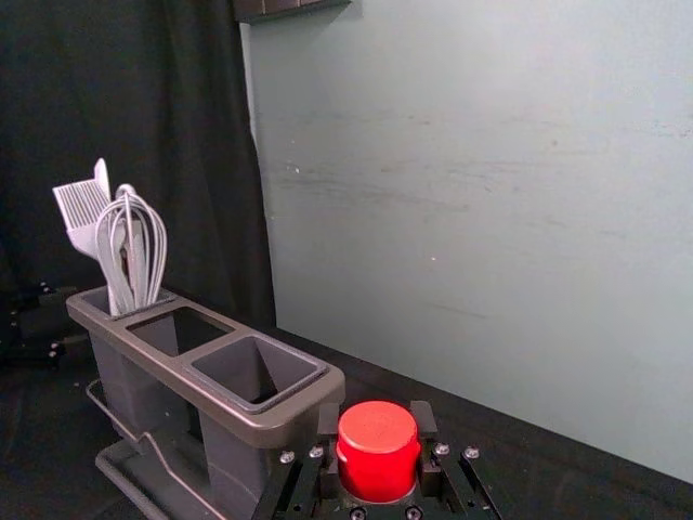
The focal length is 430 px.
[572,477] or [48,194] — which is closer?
[572,477]

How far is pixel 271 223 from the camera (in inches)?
39.59

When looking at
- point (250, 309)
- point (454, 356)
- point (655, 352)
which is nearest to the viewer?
point (655, 352)

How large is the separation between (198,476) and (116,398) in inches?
3.56

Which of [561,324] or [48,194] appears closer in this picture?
[561,324]

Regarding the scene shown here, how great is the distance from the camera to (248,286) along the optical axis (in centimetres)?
101.7

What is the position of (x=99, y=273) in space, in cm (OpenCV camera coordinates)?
(-48.8, 2.5, 83.7)

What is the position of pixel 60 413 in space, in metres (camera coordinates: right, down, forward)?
(-0.297, 0.158, 0.439)

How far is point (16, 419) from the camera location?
429 mm

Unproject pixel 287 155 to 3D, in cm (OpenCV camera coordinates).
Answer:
(-12.5, -22.6, 91.2)

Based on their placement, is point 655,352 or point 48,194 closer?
point 655,352

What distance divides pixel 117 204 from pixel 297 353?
16.4 centimetres

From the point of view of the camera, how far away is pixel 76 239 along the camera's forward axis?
0.966 ft

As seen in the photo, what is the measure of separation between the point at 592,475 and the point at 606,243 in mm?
361

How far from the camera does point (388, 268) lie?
0.84 metres

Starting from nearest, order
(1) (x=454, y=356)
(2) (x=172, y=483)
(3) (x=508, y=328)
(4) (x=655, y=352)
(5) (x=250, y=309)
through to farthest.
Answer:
1. (2) (x=172, y=483)
2. (4) (x=655, y=352)
3. (3) (x=508, y=328)
4. (1) (x=454, y=356)
5. (5) (x=250, y=309)

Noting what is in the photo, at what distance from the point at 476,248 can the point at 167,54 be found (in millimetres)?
689

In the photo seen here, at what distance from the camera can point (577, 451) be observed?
38.2 centimetres

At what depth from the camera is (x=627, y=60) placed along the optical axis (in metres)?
0.53

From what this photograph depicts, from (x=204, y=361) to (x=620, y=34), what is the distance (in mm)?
615

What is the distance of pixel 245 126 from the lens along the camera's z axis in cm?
91.2

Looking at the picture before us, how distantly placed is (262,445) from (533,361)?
649 millimetres

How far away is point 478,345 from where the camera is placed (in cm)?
77.5
